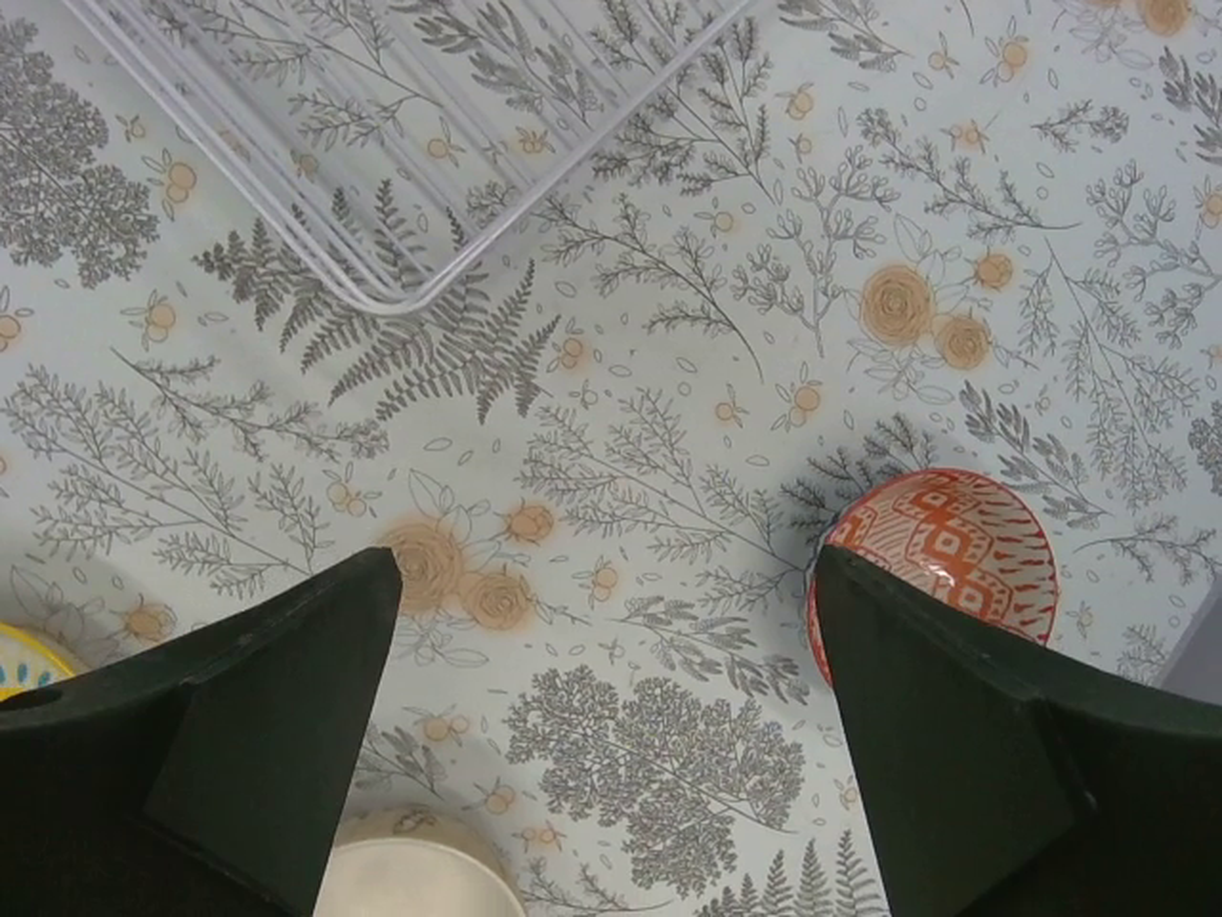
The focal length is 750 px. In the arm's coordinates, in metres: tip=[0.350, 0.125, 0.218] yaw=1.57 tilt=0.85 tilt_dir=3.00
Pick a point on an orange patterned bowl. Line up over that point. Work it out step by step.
Orange patterned bowl: pixel (946, 554)
Where the gripper would land: (543, 491)
Error right in the picture ≈ 0.197 m
Error up in the picture ≈ -0.032 m
Picture right, in the arm's axes = (cos(yaw), sin(yaw)) = (cos(1.57), sin(1.57)) = (0.001, 1.000)
Picture up, in the arm's axes = (-sin(yaw), cos(yaw)) = (-1.000, 0.001)
Move = error right * picture right + error up * picture up = 0.197 * (0.001, 1.000) + (-0.032) * (-1.000, 0.001) = (0.032, 0.197) m
Goal = tip + move = (0.350, 0.125) + (0.032, 0.197) = (0.382, 0.322) m
Distance to move = sqrt(0.032^2 + 0.197^2) = 0.200 m
Lined up already (within 0.02 m)? 0.200 >= 0.02, so no
